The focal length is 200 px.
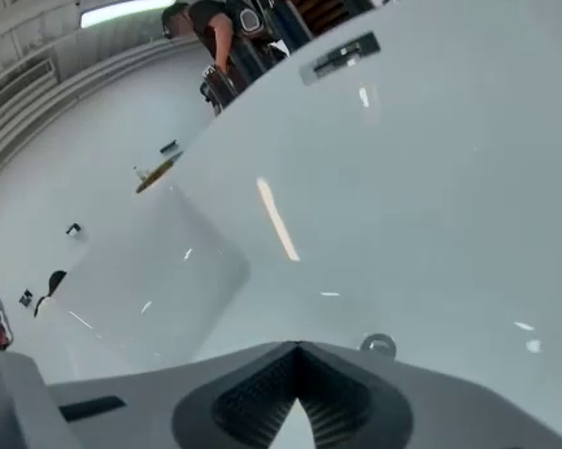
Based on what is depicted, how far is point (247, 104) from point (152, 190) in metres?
0.521

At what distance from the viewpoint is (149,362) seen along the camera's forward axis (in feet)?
1.536

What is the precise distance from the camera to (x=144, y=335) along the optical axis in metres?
0.501

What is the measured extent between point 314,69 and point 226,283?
63.5cm

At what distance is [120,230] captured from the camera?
557mm

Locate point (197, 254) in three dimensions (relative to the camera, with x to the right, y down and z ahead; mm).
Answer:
(-289, 102, 649)

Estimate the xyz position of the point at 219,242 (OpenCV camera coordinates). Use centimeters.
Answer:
(-21.8, 6.0, 68.3)

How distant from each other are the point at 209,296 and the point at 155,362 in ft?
0.936

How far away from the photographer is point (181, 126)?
9.192ft

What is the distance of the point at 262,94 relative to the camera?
278 mm

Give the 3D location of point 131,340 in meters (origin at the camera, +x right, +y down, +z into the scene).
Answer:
(-0.482, 0.351, 0.477)

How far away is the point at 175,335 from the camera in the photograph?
532 mm

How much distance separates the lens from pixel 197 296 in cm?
60.8

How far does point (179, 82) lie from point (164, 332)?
3689mm

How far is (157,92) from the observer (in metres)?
2.501

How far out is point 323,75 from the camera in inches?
8.16

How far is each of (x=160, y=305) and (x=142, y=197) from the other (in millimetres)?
370
